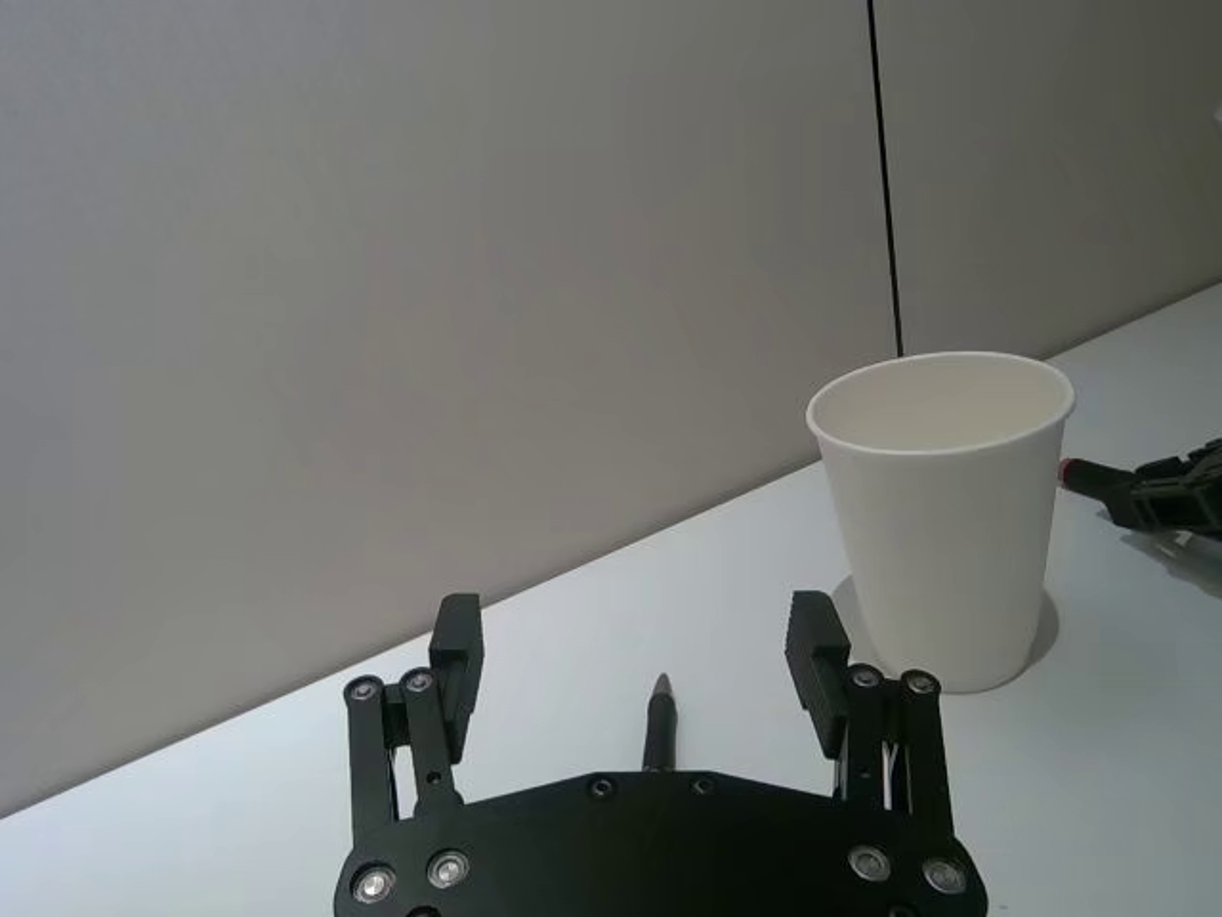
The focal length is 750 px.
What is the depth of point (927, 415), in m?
0.309
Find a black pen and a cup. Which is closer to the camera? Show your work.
Black pen: pixel (663, 717), depth ≈ 30.4 cm
Cup: pixel (978, 476), depth ≈ 24.0 cm
Comparison: 24.0 < 30.4
Closer: cup
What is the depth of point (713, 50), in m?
0.380
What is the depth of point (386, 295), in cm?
35.8
